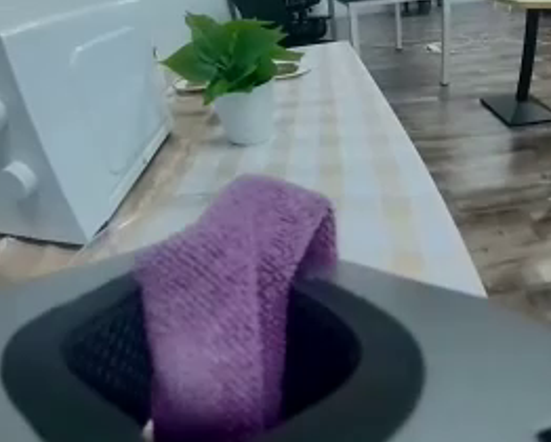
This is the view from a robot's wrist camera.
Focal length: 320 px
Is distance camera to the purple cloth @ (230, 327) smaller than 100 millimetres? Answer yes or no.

Yes.

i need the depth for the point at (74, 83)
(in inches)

10.7 inches from the camera.

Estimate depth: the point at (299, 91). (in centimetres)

Roughly 63.3 centimetres from the viewpoint.

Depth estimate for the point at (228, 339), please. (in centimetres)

The camera is 7.9 centimetres from the point at (228, 339).

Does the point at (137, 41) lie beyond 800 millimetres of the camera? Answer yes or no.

No.

